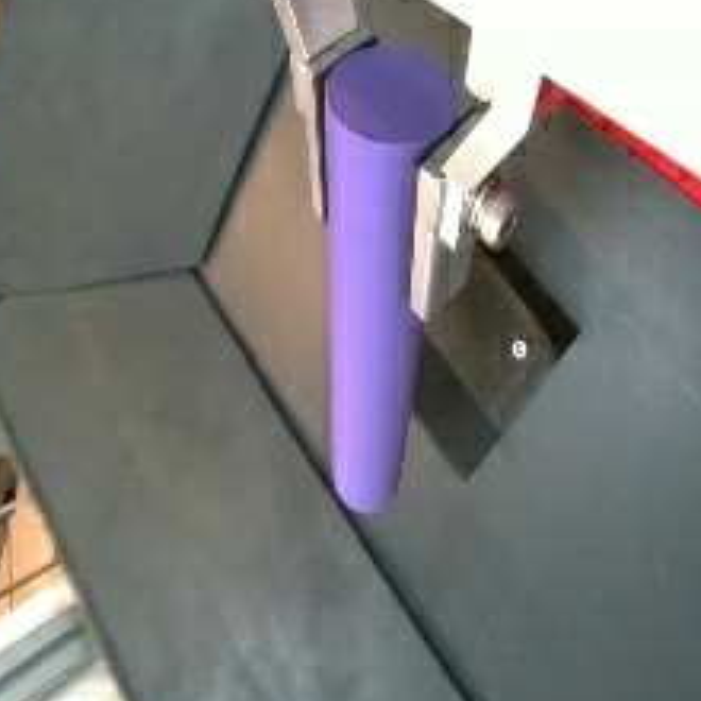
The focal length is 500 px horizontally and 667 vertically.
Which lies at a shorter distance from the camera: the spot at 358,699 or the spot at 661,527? spot at 661,527
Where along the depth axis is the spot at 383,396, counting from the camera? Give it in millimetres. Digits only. 173
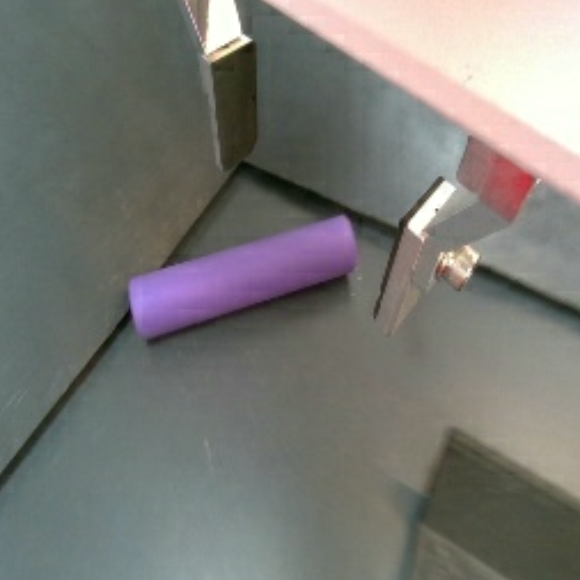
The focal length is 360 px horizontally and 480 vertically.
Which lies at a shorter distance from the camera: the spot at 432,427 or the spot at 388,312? spot at 388,312
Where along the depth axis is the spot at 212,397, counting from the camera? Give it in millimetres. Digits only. 223
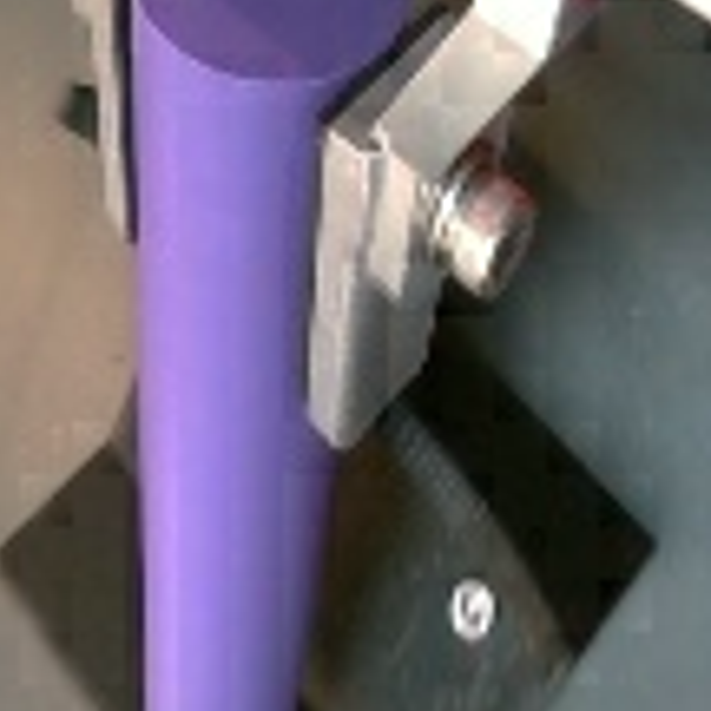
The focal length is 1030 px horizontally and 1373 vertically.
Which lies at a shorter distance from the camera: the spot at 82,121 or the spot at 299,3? spot at 299,3
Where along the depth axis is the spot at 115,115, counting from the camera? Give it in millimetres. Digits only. 143
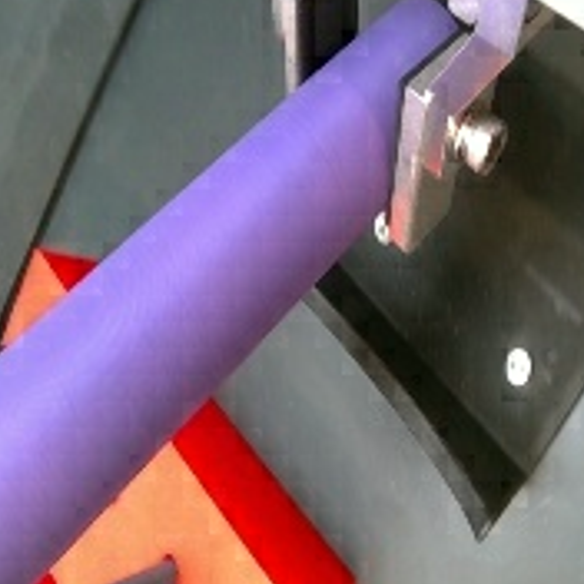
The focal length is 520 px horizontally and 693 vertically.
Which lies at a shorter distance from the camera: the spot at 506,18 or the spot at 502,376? spot at 506,18
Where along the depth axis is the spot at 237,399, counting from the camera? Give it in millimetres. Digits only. 294
